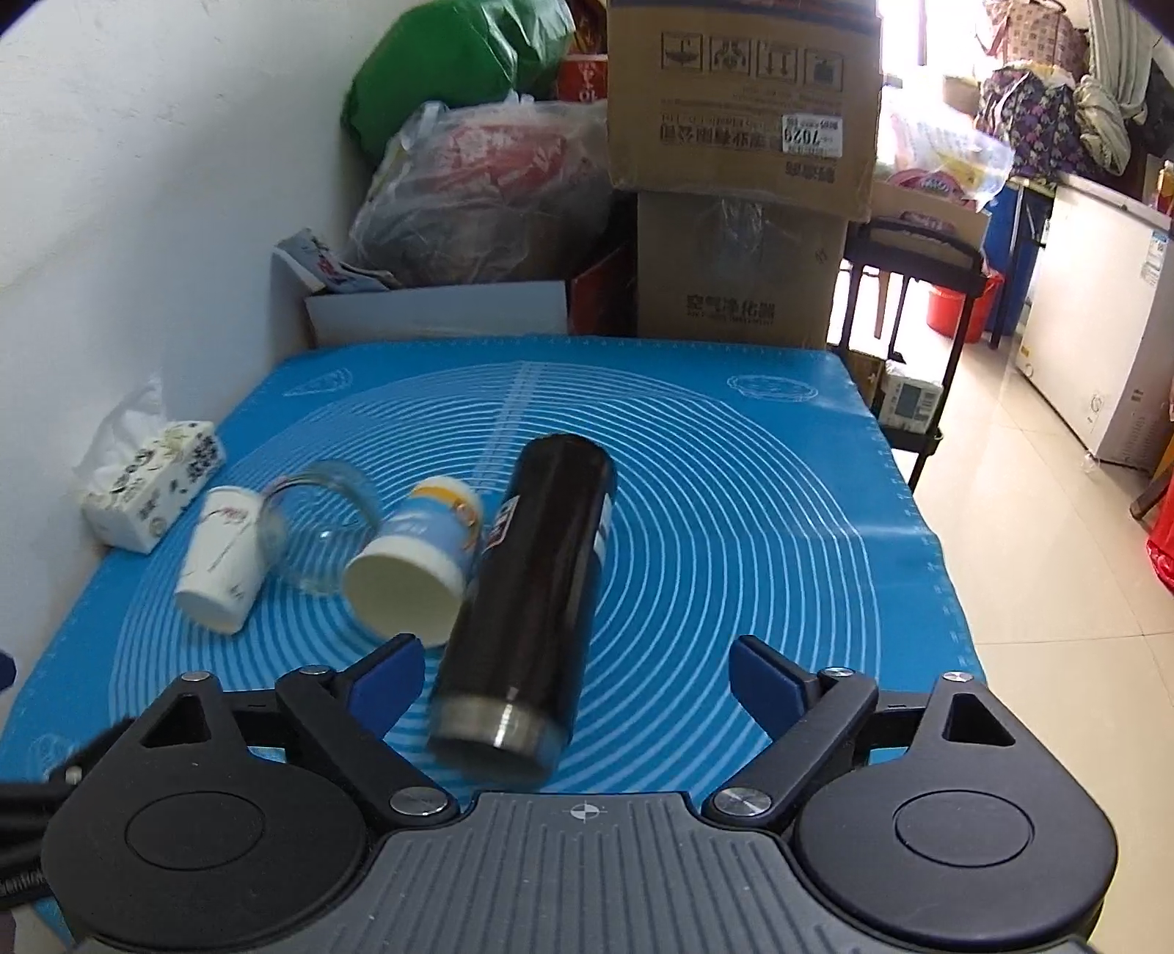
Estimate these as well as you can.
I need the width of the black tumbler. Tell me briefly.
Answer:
About 0.062 m across.
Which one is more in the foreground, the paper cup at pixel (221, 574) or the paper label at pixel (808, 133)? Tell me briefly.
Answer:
The paper cup, it seems.
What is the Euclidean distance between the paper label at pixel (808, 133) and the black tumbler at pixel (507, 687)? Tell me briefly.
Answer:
Best guess: 0.518 m.
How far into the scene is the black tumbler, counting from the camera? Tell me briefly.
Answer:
Depth: 0.215 m.
